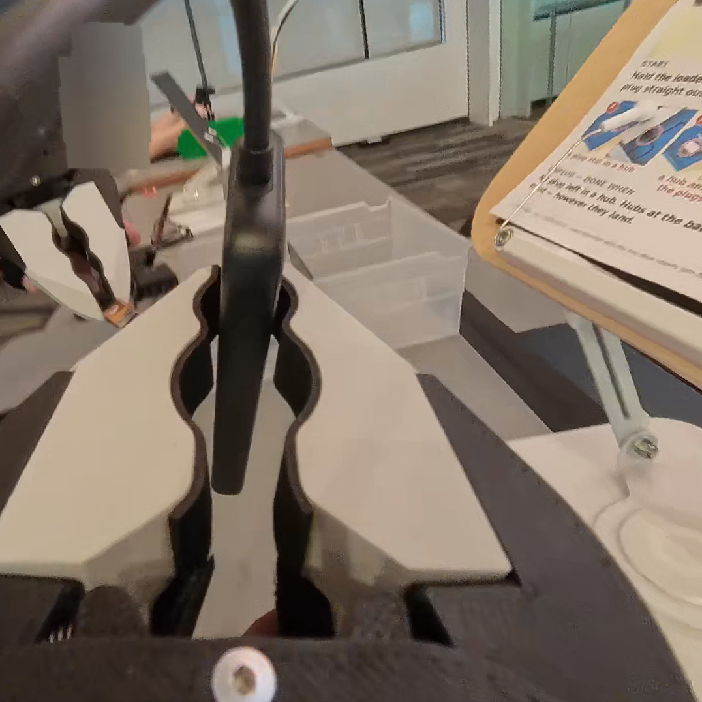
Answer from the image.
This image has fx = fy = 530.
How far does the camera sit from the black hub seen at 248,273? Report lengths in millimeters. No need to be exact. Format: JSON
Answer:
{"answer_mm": 100}
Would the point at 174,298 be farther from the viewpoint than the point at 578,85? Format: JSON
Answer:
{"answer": false}
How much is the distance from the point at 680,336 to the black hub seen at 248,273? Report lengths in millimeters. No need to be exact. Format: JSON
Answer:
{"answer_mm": 180}
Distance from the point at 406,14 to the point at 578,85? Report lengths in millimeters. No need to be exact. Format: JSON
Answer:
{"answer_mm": 5351}
